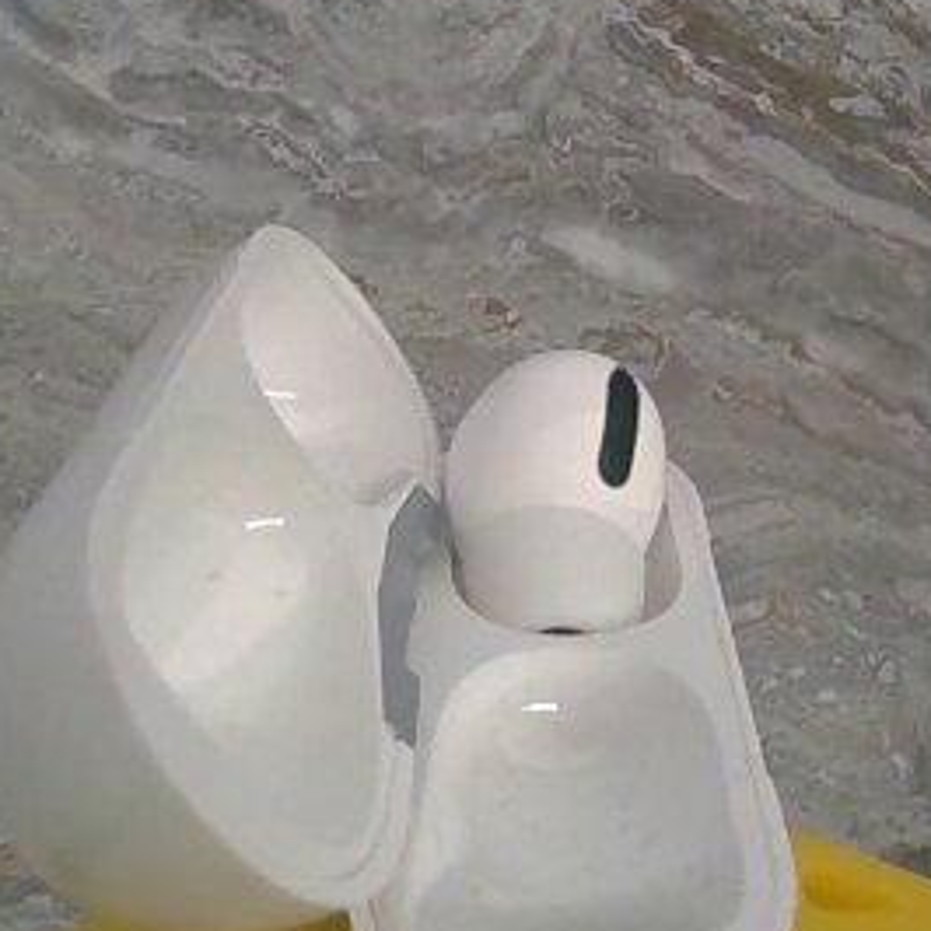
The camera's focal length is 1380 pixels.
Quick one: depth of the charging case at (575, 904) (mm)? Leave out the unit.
64
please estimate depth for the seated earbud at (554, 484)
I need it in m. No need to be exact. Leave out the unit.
0.08
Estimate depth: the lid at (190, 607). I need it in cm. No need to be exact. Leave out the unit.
6
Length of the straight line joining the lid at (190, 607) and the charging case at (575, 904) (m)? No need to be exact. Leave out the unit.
0.02
